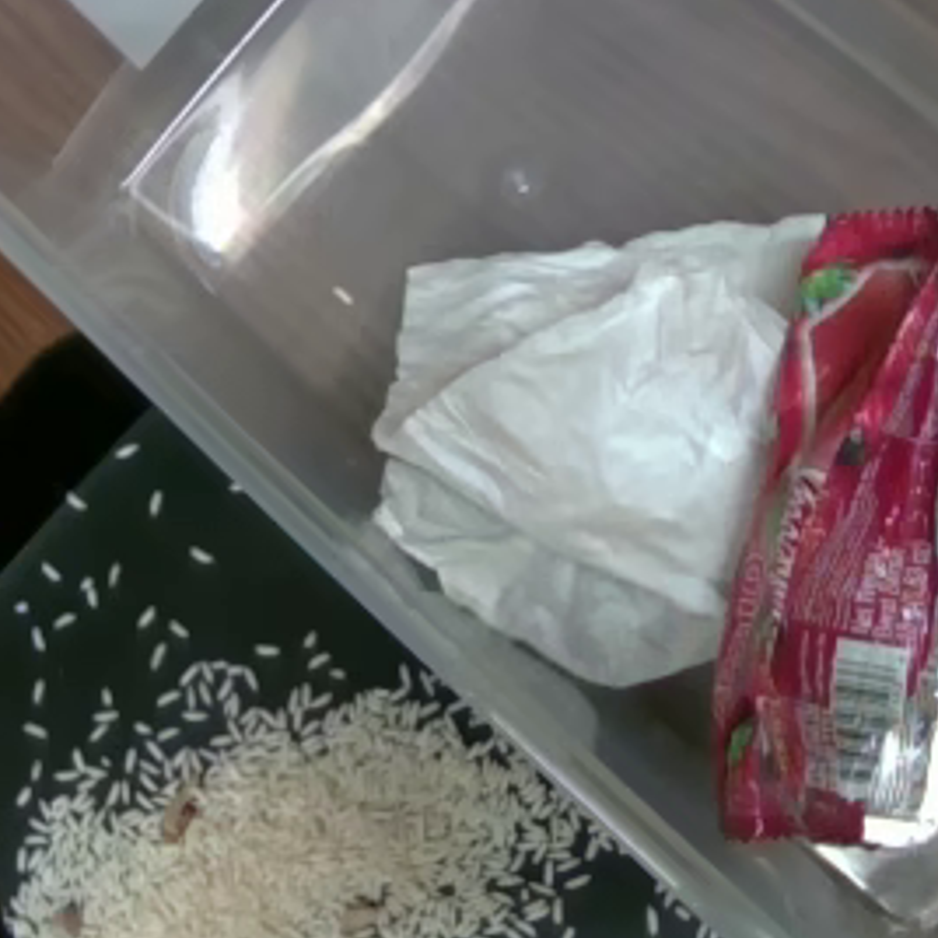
* **physical length of the red wrapper:** 12.6 centimeters
